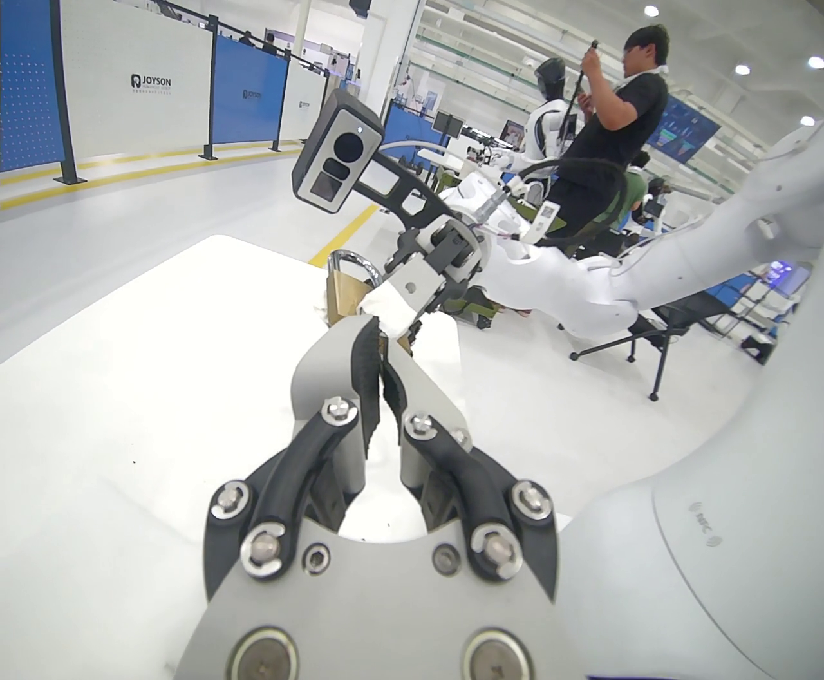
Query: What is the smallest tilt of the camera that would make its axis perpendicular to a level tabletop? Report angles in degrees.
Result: 56 degrees
